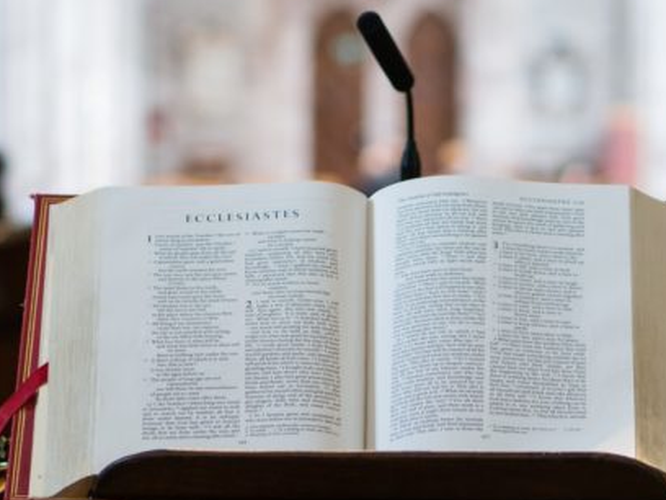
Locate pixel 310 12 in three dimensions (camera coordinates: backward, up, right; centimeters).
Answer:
(-2551, 322, -30)

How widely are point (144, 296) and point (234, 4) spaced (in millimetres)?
22535

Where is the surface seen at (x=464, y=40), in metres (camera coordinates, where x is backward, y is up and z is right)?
(-25.01, 2.79, 1.75)

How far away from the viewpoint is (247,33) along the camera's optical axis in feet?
78.9

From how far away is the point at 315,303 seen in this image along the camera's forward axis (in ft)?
5.96

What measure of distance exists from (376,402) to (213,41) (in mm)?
22536

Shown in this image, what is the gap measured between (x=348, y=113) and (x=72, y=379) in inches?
951

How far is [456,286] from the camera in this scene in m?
1.79

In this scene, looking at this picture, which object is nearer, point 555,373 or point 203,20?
point 555,373

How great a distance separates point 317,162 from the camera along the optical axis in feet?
85.0

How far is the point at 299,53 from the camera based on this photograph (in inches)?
1004

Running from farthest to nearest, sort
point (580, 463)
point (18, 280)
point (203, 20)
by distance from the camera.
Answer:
point (203, 20), point (18, 280), point (580, 463)

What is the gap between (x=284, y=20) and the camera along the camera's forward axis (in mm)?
25170

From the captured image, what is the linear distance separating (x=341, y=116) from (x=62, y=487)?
79.3 ft

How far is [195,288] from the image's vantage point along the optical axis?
1.82 metres

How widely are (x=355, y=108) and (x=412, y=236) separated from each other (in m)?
24.2

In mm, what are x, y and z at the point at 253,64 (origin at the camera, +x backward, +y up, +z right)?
(-24207, 2381, -1017)

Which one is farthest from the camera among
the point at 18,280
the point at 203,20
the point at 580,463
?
the point at 203,20

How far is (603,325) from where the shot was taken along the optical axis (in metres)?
1.79

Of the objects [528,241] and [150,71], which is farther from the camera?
[150,71]

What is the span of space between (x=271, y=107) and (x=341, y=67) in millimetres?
1403

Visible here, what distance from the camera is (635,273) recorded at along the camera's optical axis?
1825mm

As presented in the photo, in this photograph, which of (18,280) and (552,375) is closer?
(552,375)
